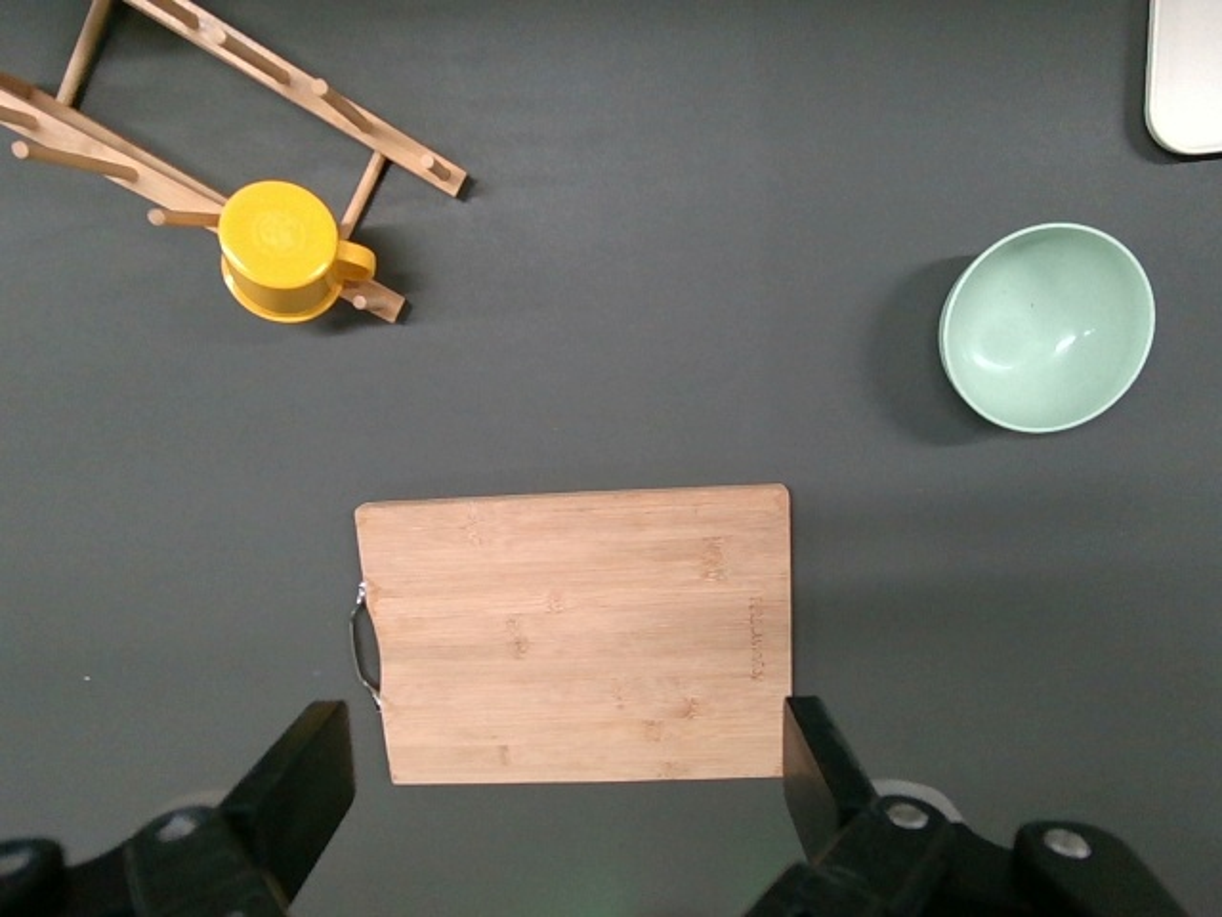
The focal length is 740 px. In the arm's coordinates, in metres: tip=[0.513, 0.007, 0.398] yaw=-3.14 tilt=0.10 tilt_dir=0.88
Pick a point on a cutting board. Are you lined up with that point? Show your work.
Cutting board: pixel (571, 629)
Where the gripper would land: (637, 461)
Gap right in the picture: about -0.052 m
Gap up in the picture: about -0.131 m
Picture right, in the arm's axes = (cos(yaw), sin(yaw)) = (cos(-3.14), sin(-3.14)) = (-1.000, -0.002)
Picture up, in the arm's axes = (-sin(yaw), cos(yaw)) = (0.002, -1.000)
Move = gap right * picture right + gap up * picture up = -0.052 * (-1.000, -0.002) + (-0.131) * (0.002, -1.000) = (0.052, 0.131) m
New position = tip + move = (0.513, 0.007) + (0.052, 0.131) = (0.565, 0.138) m
Distance to move = sqrt(0.052^2 + 0.131^2) = 0.141 m
Lined up (within 0.02 m)? 0.141 >= 0.02, so no
